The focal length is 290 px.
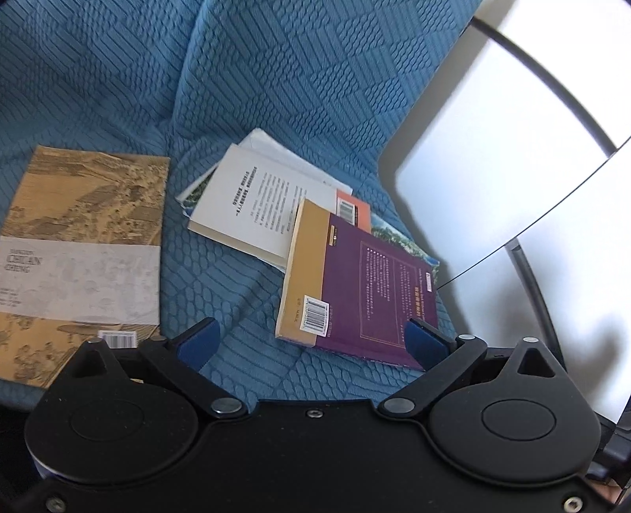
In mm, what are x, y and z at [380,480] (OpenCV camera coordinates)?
(12, 40, 39)

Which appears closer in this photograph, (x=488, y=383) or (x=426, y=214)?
(x=488, y=383)

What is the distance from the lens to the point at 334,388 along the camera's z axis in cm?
27.1

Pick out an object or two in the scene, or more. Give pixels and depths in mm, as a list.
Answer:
- blue quilted seat [236, 284]: 287 mm
- white book [256, 205]: 325 mm
- old painting [83, 245]: 219 mm
- orange-cornered book [353, 209]: 401 mm

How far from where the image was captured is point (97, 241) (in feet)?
0.75

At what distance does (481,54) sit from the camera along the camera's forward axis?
38.8cm

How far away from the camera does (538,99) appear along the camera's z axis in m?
0.32

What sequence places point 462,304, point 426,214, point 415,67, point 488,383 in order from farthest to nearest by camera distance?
point 426,214 → point 462,304 → point 415,67 → point 488,383

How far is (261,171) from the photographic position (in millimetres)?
361

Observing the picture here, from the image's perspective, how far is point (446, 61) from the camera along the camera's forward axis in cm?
45.3

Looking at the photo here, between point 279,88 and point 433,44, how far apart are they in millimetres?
249

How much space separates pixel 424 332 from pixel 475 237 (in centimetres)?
42.3

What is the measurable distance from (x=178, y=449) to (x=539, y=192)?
1.650 feet

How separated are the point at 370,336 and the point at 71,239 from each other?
31.7 cm

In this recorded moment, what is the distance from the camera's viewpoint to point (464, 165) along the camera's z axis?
46.7cm

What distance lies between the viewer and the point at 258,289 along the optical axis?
29.4cm

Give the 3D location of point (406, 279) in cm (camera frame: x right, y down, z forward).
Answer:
(12.2, 4.1, 37.1)
